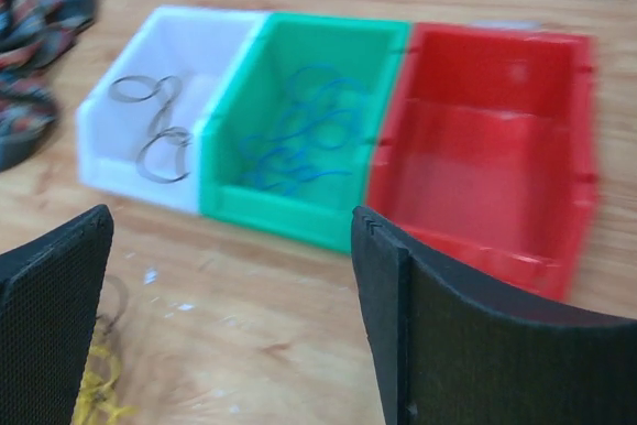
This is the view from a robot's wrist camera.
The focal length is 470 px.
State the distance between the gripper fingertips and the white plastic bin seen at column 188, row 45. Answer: The gap is 0.355 meters.
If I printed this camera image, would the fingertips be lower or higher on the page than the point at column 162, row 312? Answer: The fingertips are higher in the camera image.
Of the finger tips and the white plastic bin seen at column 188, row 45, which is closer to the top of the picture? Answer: The white plastic bin seen at column 188, row 45 is closer to the top edge than the finger tips.
